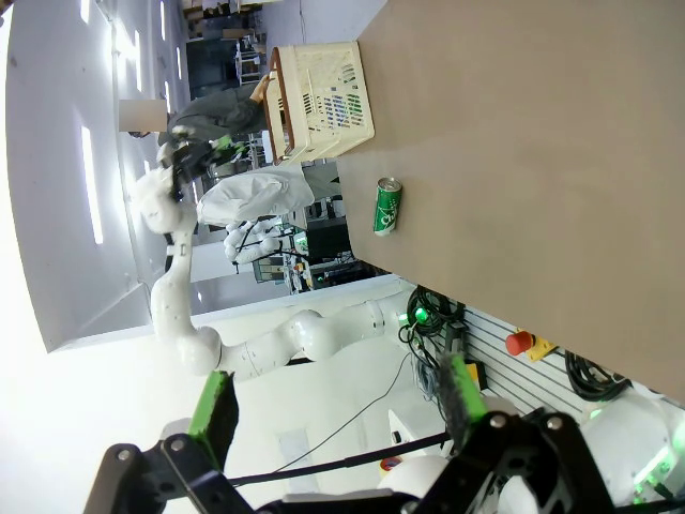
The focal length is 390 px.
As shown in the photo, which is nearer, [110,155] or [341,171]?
[341,171]

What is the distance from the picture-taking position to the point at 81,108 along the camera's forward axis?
8.141ft

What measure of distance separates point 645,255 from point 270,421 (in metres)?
1.820

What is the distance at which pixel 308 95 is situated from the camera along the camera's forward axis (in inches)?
32.98

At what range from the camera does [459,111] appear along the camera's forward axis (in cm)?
54.9

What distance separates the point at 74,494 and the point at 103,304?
1.428m

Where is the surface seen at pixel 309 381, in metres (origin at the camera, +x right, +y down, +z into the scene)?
(-0.160, 0.560, 1.813)

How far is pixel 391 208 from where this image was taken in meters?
0.836

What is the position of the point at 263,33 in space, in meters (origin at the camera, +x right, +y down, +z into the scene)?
(-1.214, -3.544, 5.146)

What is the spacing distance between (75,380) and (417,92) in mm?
2065

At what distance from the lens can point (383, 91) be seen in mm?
789

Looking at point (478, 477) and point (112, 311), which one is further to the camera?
point (112, 311)

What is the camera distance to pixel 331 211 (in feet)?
9.898

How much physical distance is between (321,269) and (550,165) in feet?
8.350

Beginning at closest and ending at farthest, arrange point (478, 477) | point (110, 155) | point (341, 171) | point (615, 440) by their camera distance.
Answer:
1. point (478, 477)
2. point (615, 440)
3. point (341, 171)
4. point (110, 155)

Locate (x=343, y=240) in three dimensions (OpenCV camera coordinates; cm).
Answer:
(-0.1, -17.5, 272.5)

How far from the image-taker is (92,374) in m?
1.664

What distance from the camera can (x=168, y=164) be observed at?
92.4 centimetres

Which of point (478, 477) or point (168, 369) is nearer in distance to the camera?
point (478, 477)

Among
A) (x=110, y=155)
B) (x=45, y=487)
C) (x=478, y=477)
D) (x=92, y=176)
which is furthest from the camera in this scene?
(x=110, y=155)

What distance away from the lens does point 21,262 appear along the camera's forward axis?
5.222 feet

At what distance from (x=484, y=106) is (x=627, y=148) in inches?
9.50

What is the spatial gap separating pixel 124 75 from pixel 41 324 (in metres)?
2.963
